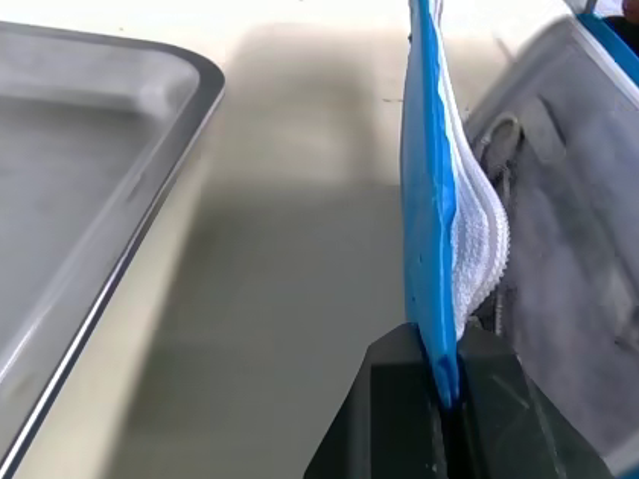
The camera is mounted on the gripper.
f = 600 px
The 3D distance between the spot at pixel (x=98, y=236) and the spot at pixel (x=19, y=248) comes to 0.03 m.
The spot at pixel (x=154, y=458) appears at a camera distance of 0.14 m.
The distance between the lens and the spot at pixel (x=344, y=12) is 0.43 m.
